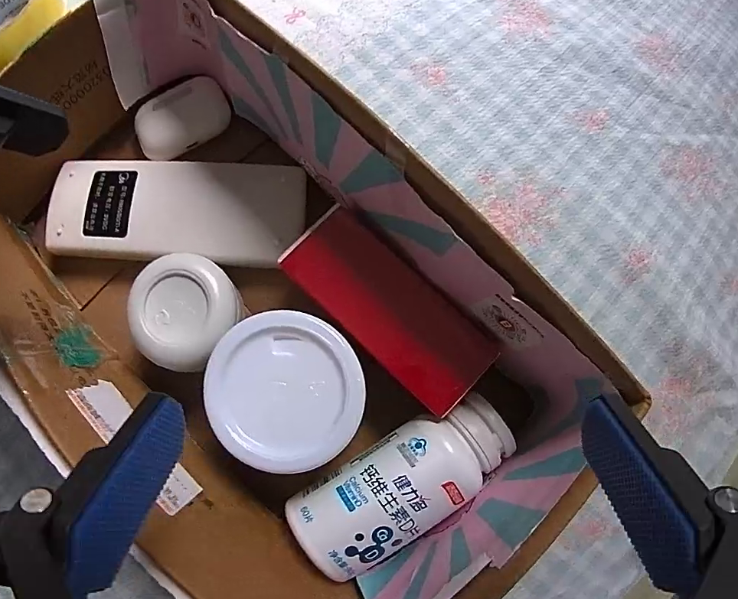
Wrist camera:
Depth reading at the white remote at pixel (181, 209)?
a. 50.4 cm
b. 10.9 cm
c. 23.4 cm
c. 23.4 cm
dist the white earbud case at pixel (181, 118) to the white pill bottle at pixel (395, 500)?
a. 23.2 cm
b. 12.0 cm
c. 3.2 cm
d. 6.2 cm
a. 23.2 cm
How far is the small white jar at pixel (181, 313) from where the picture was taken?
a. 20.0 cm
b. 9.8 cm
a. 20.0 cm
